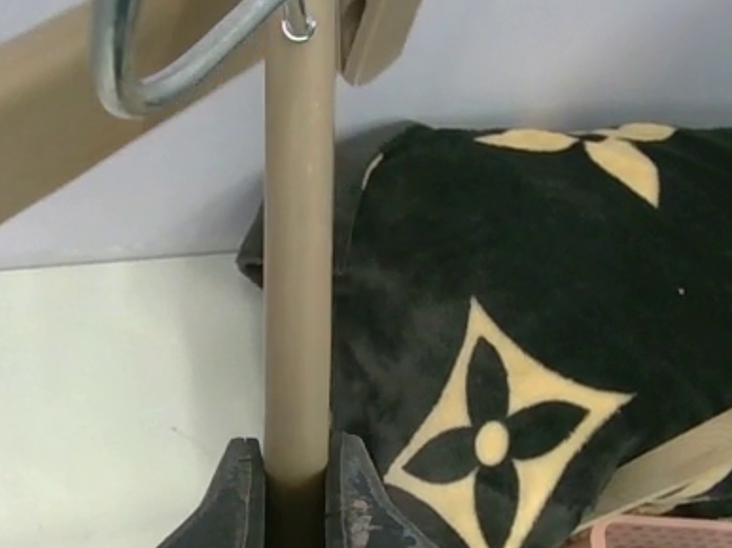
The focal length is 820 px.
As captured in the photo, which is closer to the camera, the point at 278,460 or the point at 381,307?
the point at 278,460

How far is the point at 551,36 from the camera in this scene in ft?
1.895

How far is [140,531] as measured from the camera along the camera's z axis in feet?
1.797

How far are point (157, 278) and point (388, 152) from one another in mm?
216

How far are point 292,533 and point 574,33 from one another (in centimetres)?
53.8

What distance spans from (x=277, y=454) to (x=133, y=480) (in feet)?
1.599

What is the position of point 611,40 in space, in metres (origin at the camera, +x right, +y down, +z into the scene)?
(0.170, -0.161, 0.597)

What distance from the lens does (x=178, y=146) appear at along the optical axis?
56.2 centimetres

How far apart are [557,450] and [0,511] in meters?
0.368

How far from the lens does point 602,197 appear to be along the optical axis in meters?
0.538

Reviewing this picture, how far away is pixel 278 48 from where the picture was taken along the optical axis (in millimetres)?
112

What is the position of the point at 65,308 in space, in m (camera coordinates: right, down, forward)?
(-0.233, 0.027, 0.616)

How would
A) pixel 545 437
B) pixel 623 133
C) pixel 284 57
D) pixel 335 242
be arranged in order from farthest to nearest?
pixel 623 133 → pixel 335 242 → pixel 545 437 → pixel 284 57

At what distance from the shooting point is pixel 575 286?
0.493 m

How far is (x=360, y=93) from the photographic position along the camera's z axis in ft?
1.868

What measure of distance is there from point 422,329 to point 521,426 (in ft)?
0.276

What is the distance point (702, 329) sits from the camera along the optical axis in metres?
0.500

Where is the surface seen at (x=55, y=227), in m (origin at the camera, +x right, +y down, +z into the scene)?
(-0.230, -0.034, 0.596)

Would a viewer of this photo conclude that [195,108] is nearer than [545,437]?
No

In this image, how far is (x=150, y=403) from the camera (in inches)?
23.51

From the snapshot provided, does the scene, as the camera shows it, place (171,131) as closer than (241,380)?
Yes

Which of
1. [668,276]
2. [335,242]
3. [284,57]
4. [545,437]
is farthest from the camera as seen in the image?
[335,242]

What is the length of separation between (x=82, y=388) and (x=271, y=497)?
1.720 feet
